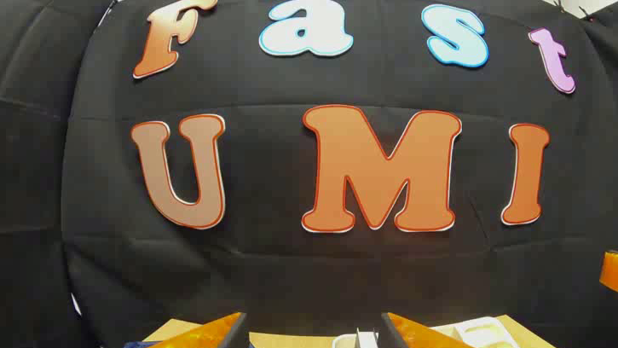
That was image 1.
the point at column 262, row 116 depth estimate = 67.6 cm
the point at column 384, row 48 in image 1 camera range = 63.7 cm
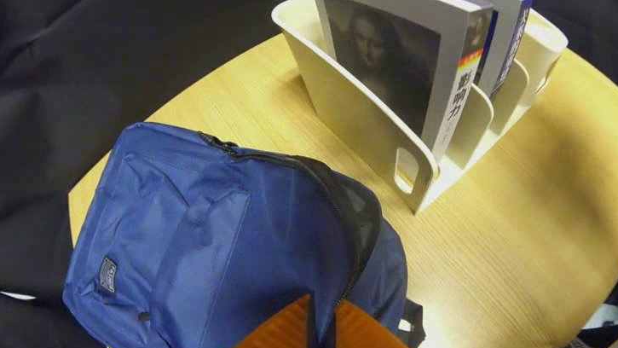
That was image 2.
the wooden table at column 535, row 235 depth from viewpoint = 24.9 cm
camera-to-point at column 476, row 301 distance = 23.9 cm
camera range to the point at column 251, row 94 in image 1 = 67.6 cm
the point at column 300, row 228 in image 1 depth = 66.6 cm
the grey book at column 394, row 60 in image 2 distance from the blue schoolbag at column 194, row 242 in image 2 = 27.3 cm
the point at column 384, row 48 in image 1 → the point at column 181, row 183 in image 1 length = 67.7 cm
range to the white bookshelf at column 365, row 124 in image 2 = 25.6 cm
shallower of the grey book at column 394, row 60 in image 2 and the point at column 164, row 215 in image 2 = The grey book at column 394, row 60 in image 2
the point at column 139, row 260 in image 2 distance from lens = 26.0 cm
